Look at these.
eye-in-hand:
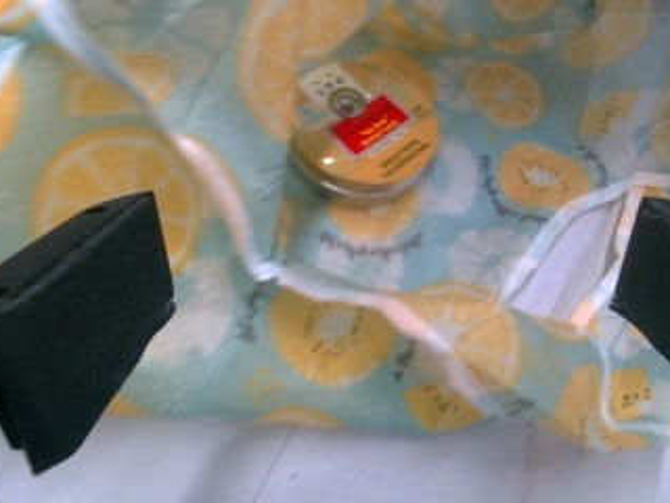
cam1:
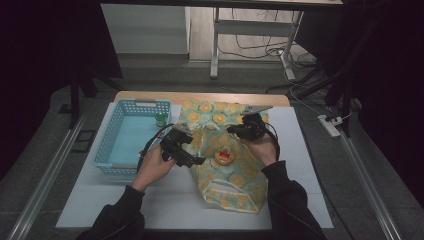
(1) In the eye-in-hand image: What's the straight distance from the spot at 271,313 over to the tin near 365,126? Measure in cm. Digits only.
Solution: 9.6
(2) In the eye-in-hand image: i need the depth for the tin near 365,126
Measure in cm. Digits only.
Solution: 20.4
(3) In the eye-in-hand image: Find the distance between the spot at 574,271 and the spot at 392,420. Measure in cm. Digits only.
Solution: 11.9
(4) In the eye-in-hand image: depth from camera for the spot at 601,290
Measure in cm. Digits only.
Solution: 21.1
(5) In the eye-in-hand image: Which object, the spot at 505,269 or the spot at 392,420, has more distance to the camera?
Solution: spot at 505,269
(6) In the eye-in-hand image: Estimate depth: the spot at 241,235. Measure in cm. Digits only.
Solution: 15.1
